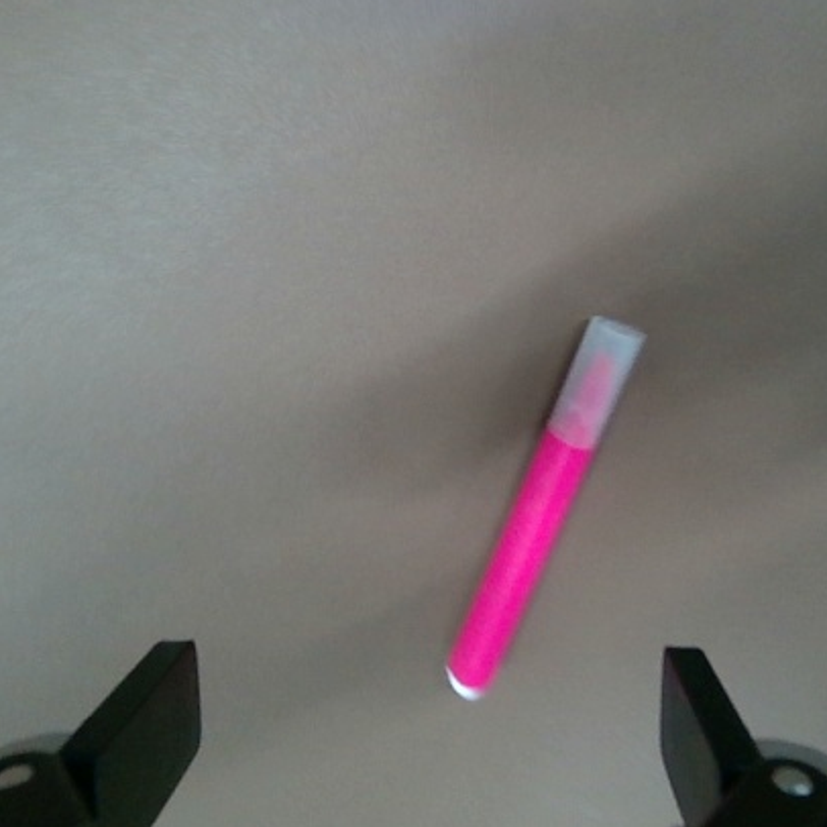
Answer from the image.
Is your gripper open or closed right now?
It's open.

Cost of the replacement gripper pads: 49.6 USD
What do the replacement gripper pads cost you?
The replacement gripper pads cost 49.6 USD.

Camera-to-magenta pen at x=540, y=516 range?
9.3 inches from the camera.

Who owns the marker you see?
I can't tell from the photo.

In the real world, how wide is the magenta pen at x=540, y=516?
Close to 0.6 inches.

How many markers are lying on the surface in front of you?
There is one marker.

